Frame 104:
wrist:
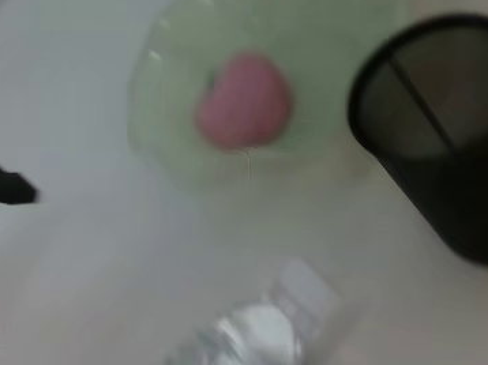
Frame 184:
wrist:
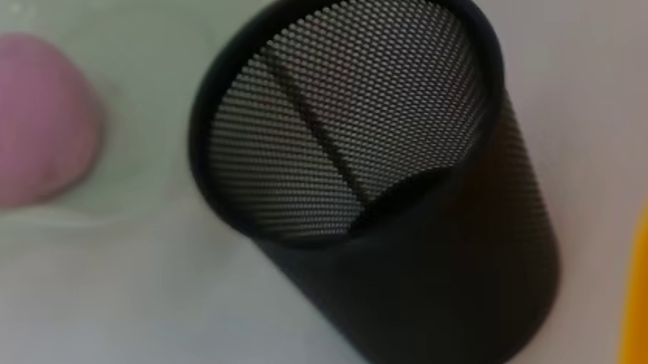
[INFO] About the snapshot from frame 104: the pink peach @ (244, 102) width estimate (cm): 5.6
